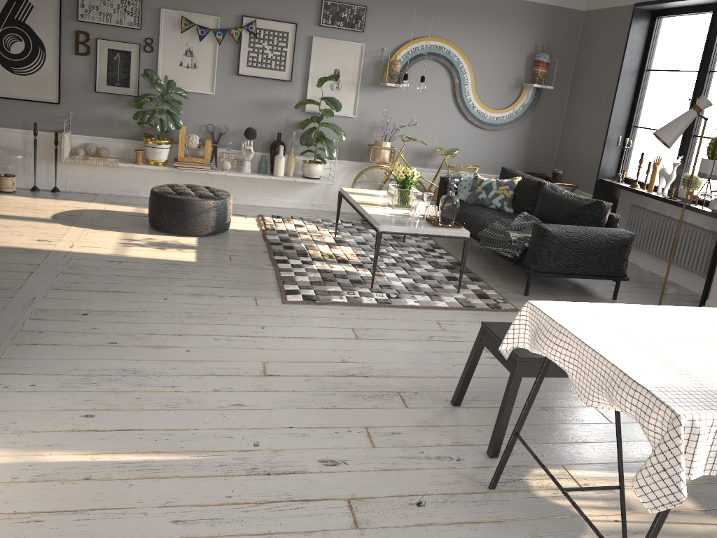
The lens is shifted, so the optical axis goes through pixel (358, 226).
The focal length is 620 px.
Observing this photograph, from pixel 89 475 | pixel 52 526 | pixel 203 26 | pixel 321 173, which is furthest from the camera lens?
pixel 321 173

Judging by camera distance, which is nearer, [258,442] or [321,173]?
[258,442]

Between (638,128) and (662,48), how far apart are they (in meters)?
0.85

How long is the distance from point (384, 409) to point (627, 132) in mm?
5037

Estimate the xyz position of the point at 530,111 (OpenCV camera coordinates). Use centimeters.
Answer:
(206, -138, 741)

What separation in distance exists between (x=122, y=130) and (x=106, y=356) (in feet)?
12.8

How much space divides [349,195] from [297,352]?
2297 millimetres

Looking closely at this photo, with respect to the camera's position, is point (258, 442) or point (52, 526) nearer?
point (52, 526)

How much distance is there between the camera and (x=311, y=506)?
223cm

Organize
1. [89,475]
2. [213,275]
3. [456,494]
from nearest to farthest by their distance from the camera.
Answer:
1. [89,475]
2. [456,494]
3. [213,275]

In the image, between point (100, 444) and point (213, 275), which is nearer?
point (100, 444)

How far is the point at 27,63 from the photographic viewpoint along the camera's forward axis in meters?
6.09

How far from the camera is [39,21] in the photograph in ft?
19.8

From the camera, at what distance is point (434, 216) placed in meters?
4.86

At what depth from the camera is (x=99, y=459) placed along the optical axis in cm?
234

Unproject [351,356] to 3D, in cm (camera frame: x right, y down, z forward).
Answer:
(-4, 73, 348)

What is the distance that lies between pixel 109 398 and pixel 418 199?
106 inches

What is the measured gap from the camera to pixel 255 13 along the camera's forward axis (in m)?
6.47

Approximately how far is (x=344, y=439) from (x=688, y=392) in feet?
4.73

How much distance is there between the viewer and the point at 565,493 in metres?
2.07

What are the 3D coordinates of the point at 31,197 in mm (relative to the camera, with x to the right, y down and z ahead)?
(-3176, -279, 6024)

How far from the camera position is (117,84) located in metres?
6.32

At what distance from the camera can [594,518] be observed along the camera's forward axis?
2.37 metres
